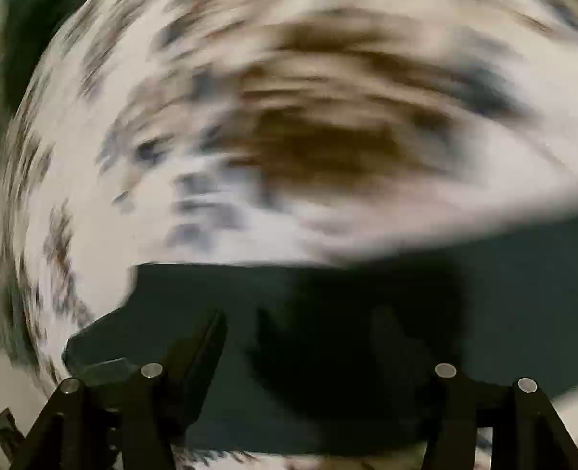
I'd like the distance from the camera to the spot at (67, 194). Answer: around 15.8 inches
Which is closer to where the photo was taken from, the spot at (524, 150) or the spot at (234, 241)? Answer: the spot at (524, 150)
Find the real distance, not the image one, between the spot at (502, 356) and the spot at (234, 241). Answer: around 8.4 inches
Tell me the distance from the viewpoint to the spot at (382, 62). Answer: around 6.8 inches
between the spot at (60, 224) and the spot at (502, 356) which is further from camera Answer: the spot at (60, 224)
Is the spot at (146, 152) less than 20 inches out from the lens? Write 1 for yes and 0 for no. Answer: 1
